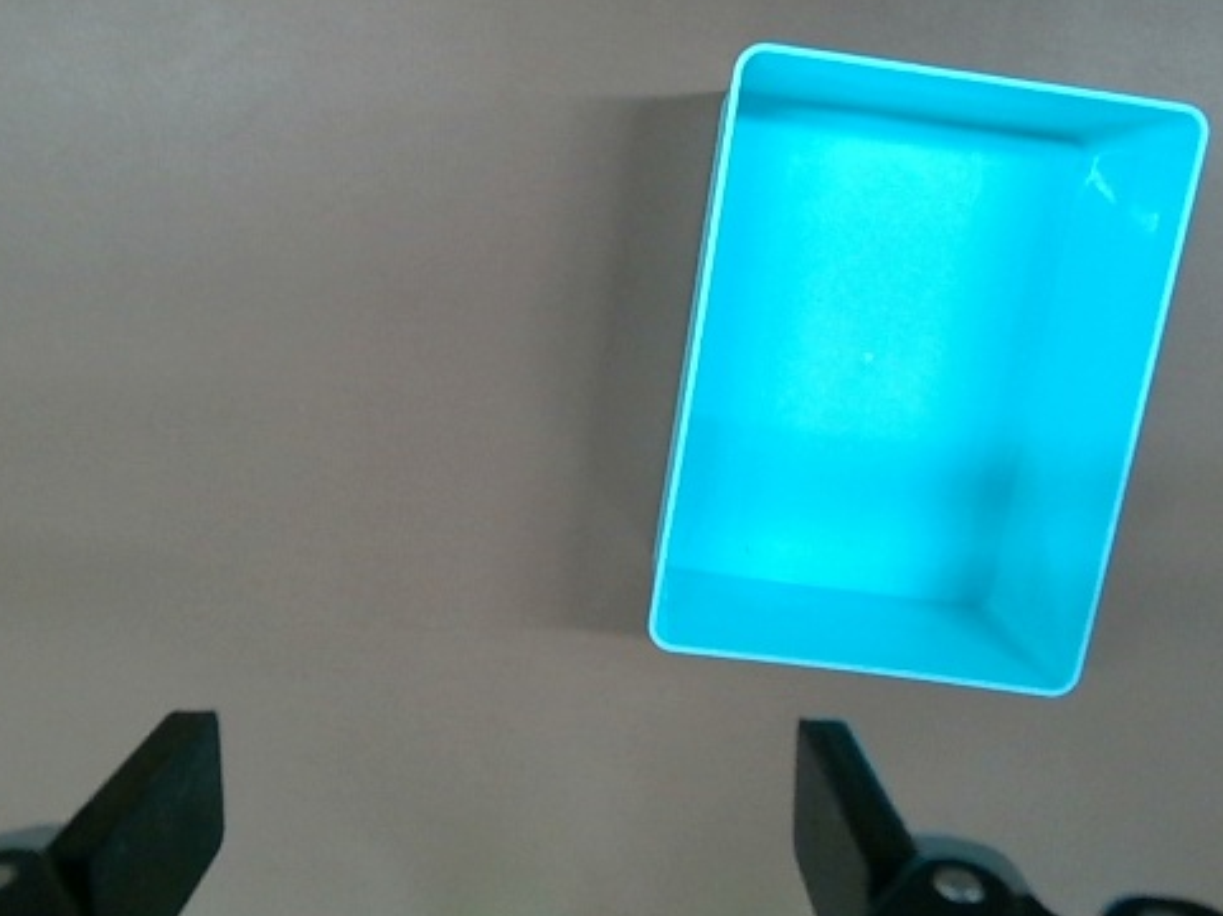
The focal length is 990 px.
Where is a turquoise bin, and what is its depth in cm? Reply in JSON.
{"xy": [940, 260], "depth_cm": 60.5}
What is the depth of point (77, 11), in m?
0.57
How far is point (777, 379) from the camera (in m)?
0.62
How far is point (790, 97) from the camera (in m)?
0.58
